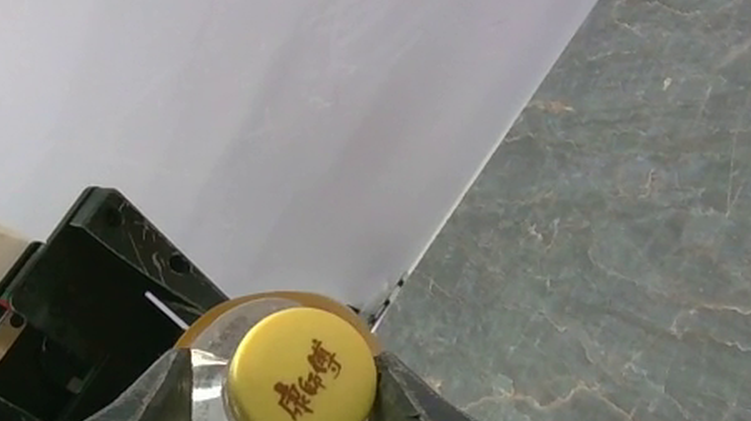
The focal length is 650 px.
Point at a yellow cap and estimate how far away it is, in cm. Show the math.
Pixel: (303, 368)
Endpoints: (228, 382), (375, 382)
Apparent span = 375 − 228 = 147 px
True span ≈ 2.9 cm
Distance from the camera = focal length × true span ÷ apparent span = 650 × 2.9 ÷ 147 = 12.8 cm
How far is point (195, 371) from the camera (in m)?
0.16
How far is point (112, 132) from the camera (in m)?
0.67
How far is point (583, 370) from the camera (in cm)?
46.5
